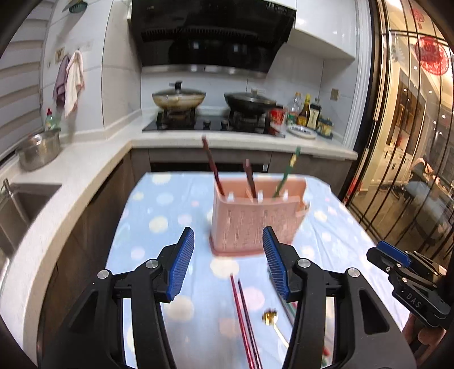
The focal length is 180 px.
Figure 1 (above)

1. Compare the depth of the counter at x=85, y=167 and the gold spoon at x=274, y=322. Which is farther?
the counter
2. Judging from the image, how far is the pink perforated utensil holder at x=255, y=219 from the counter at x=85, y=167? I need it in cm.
55.6 cm
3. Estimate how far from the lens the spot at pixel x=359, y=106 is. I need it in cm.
81.7 cm
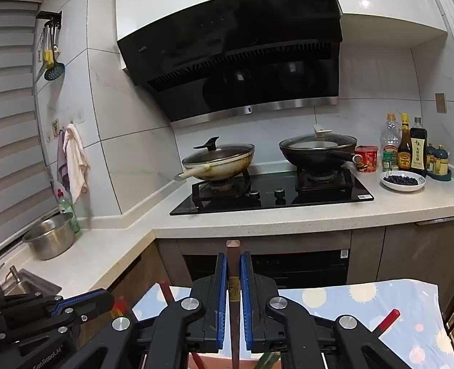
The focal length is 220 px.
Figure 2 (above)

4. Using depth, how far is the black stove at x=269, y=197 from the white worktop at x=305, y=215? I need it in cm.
20.8 cm
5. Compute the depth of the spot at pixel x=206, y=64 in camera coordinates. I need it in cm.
84.0 cm
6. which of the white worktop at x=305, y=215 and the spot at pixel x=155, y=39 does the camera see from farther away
the spot at pixel x=155, y=39
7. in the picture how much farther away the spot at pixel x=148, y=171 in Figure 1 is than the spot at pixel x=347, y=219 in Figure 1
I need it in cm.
33.0 cm
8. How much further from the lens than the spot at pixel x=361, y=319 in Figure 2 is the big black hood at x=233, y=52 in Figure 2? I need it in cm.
44.4 cm
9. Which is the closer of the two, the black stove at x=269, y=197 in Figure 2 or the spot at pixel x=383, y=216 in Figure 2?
the spot at pixel x=383, y=216 in Figure 2
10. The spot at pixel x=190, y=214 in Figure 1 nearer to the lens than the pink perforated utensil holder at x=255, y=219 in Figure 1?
no
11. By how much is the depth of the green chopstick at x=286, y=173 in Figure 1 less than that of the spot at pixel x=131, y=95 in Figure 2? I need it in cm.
59.8 cm
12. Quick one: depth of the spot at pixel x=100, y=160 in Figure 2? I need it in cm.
76.1 cm
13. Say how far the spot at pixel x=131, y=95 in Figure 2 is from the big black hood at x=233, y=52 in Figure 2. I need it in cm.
50.0 cm
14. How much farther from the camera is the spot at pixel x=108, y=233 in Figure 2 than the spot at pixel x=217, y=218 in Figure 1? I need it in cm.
52.1 cm
